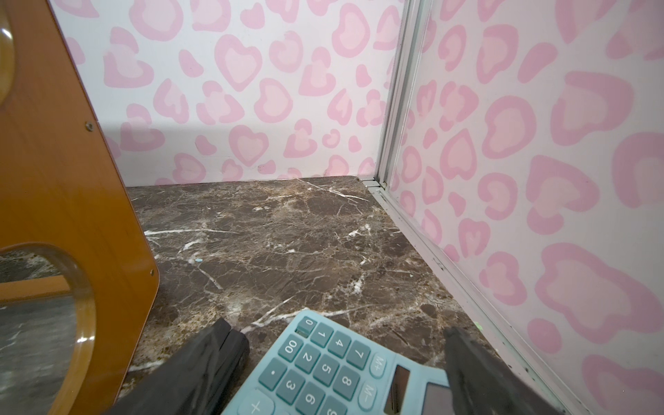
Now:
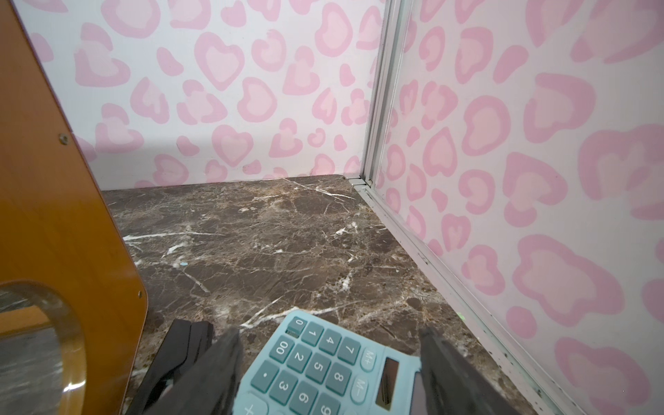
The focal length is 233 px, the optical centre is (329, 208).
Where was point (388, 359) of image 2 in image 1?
[399, 367]
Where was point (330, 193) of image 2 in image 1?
[343, 194]
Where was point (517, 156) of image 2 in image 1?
[542, 160]
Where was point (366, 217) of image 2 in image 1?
[380, 220]
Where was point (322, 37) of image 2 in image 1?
[339, 38]
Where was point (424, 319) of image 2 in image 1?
[438, 326]
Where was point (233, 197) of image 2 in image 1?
[248, 196]
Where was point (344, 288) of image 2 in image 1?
[356, 291]
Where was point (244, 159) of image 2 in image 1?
[259, 159]
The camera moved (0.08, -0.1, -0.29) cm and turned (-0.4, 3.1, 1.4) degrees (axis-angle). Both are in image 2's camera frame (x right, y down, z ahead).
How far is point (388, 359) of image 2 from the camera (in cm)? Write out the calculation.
Same point in image 1: (399, 367)
Lens distortion: small, but non-square pixels can throw off triangulation
Depth by eye ≈ 17.6 cm
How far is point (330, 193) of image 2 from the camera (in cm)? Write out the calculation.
Same point in image 1: (343, 194)
Lens distortion: small
Without the rotation = (343, 194) rotated by (0.4, -3.1, -1.4) degrees = (330, 192)
Parallax in y = 192 - 193 = -1 px, too small to triangulate
Depth by eye ≈ 44.2 cm
